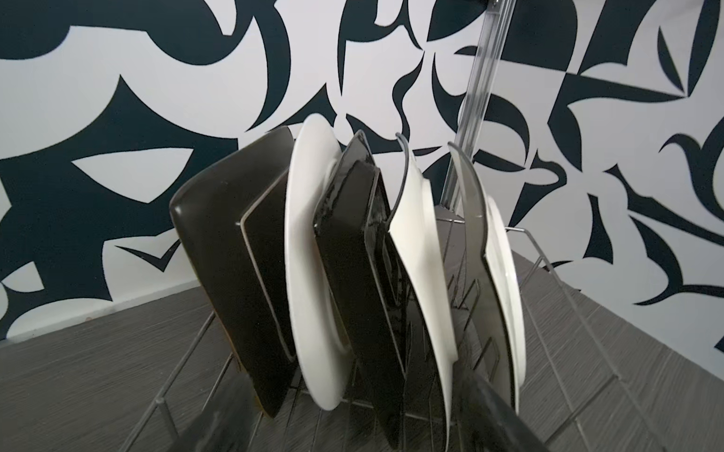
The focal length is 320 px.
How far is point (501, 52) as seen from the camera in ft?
1.97

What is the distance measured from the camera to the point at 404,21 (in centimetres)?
48.9

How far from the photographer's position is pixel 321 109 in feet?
1.56

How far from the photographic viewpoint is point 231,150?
425 millimetres

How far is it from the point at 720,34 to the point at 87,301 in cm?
85.0

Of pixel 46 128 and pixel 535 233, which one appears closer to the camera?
pixel 46 128

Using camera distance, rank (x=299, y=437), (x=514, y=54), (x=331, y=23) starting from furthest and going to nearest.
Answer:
(x=514, y=54), (x=331, y=23), (x=299, y=437)

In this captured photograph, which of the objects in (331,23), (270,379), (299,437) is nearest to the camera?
(270,379)

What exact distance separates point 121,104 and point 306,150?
0.26 metres

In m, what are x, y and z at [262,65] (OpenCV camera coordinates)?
(-0.131, -0.197, 0.400)

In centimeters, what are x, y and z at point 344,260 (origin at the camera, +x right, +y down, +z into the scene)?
(-1.2, 2.0, 20.0)

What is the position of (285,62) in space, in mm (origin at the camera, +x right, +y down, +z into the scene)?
(-105, -208, 415)

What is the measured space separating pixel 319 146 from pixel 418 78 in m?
0.39

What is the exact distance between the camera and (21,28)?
268 millimetres

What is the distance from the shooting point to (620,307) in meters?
0.55

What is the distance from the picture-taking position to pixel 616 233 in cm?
52.5

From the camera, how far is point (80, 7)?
283 mm

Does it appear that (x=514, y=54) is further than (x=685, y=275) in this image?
Yes

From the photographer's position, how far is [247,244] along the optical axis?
8.96 inches

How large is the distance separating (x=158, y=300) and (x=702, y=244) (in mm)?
740

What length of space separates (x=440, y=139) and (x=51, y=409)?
67.5 centimetres

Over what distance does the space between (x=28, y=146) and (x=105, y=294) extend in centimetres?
18.7

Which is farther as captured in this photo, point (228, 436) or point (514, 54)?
point (514, 54)
